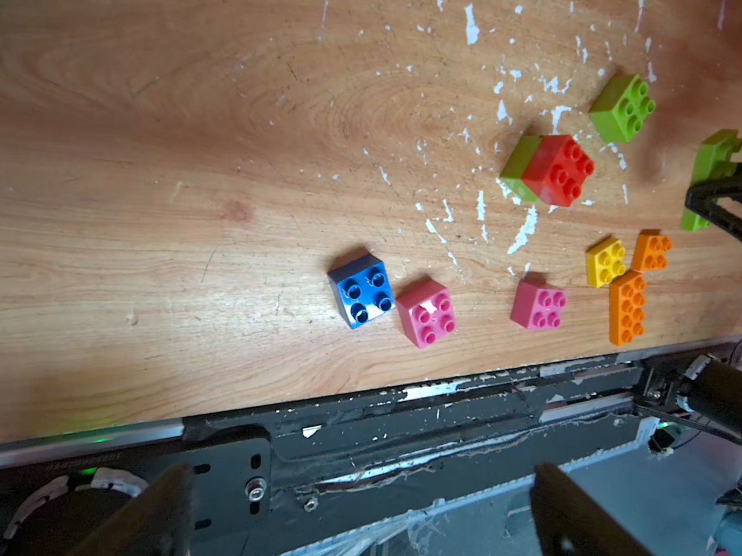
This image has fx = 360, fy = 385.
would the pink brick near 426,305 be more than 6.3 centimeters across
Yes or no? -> no
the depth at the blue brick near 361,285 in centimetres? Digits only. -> 21.8
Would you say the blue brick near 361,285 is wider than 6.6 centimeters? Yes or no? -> no
